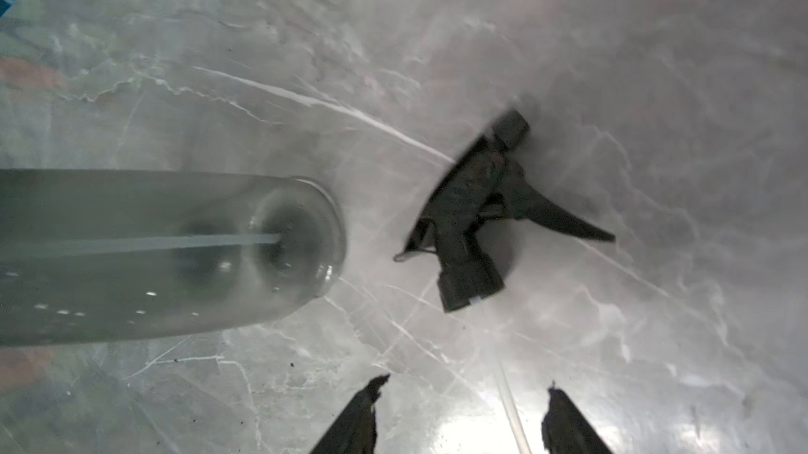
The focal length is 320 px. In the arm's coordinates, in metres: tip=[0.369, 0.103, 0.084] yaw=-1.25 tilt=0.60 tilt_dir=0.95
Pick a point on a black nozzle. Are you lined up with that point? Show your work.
Black nozzle: pixel (477, 216)
Spot straight below the gripper: (505, 335)
Gap right in the image ≈ -0.010 m
Gap up in the image ≈ 0.057 m
Image right, in the arm's axes = (cos(yaw), sin(yaw)) = (cos(-1.25), sin(-1.25)) = (0.315, -0.949)
Image up, in the arm's axes = (-sin(yaw), cos(yaw)) = (0.949, 0.315)
Move = gap right × image right + gap up × image up = -0.010 × (0.315, -0.949) + 0.057 × (0.949, 0.315) = (0.051, 0.027) m
Goal = tip + move = (0.369, 0.103) + (0.051, 0.027) = (0.420, 0.130) m
Length of the move = √(0.051² + 0.027²) = 0.058 m
Lined up (within 0.02 m)? 0.058 ≥ 0.02, so no
